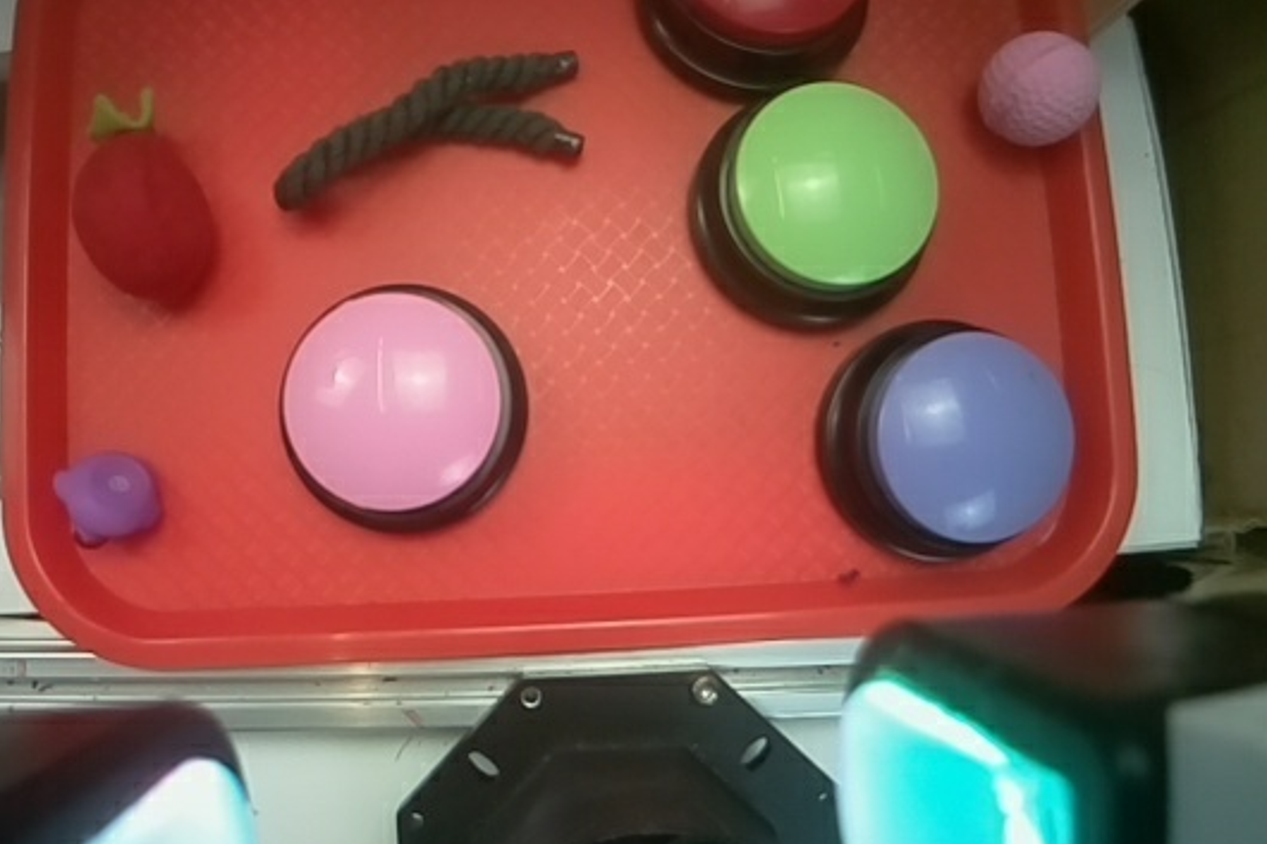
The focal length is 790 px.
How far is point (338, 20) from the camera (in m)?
0.30
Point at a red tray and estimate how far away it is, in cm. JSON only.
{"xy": [665, 515], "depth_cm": 29.1}
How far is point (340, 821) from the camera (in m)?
0.28
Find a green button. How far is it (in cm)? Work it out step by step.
Location: (835, 175)
Edge pixels: (730, 186), (935, 186)
Size in the image = 935 - 730 = 205 px
Physical size ≈ 7.2 cm
Depth = focal length × physical size / size in the image = 790 × 7.2 / 205 = 27.7 cm
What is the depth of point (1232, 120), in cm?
30.0
